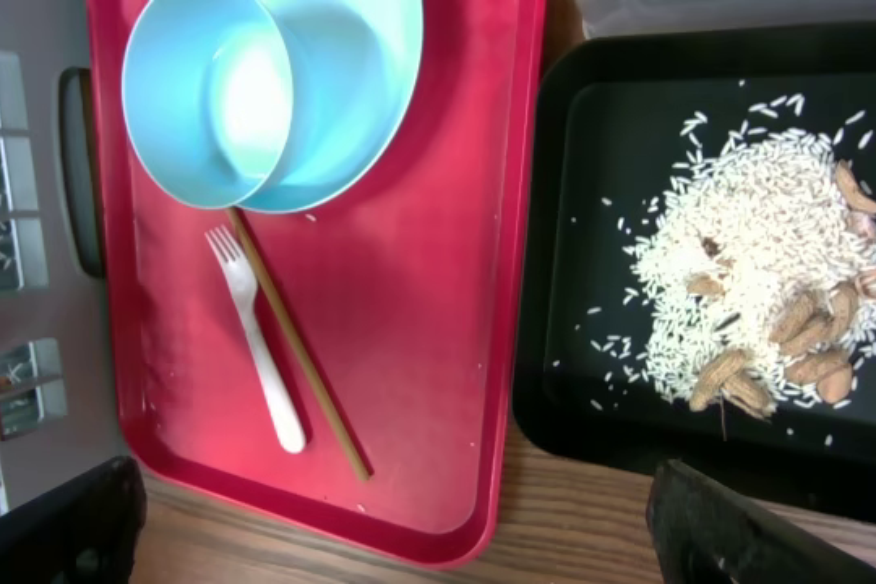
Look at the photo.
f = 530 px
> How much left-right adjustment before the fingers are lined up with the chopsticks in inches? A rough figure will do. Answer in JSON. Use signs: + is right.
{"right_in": -2}
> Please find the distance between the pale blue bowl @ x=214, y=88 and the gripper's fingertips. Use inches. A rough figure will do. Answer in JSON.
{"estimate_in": 12}
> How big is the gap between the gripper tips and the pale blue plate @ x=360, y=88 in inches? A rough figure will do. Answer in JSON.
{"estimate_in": 10}
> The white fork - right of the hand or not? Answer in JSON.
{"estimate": false}
